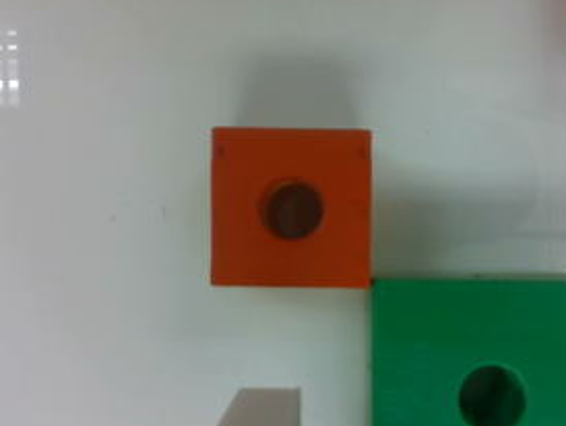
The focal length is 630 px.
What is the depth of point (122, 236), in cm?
18.3
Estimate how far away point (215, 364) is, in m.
0.183
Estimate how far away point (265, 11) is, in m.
0.183
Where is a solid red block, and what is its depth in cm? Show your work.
Pixel: (292, 189)
Edges: (213, 207), (370, 207)
Span in pixels = 370 - 213 = 157 px
Actual span ~ 3.7 cm
Depth = focal length * actual span / span in pixels = 630 * 3.7 / 157 = 14.8 cm
